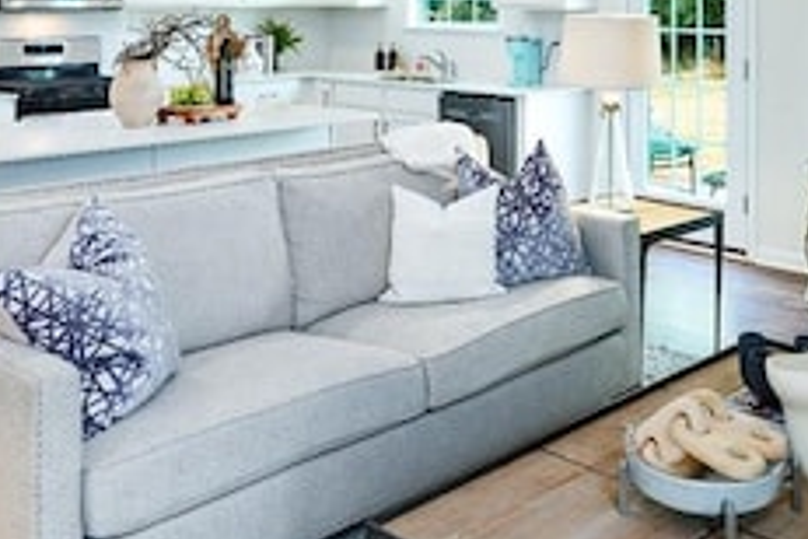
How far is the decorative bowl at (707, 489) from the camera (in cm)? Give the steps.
Edge pixels: (624, 477), (789, 487)
Physical span ≈ 27.8 cm
Span in the image = √((789 - 624)² + (487 - 477)²) = 165 px
Focal length ≈ 1130 px
Depth = focal length · physical span / span in the image = 1130 · 27.8 / 165 = 190.4 cm
